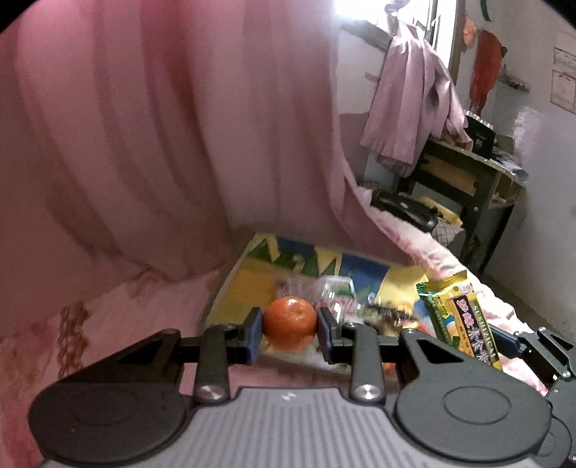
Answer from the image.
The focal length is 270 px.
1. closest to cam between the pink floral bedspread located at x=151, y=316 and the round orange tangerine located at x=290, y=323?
The round orange tangerine
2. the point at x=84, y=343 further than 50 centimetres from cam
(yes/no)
No
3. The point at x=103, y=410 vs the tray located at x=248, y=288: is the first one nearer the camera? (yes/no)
Yes
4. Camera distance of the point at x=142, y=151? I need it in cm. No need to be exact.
About 37 centimetres
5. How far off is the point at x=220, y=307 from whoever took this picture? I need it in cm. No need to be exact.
About 38 centimetres
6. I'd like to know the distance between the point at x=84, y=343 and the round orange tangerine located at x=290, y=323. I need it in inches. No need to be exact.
About 12 inches
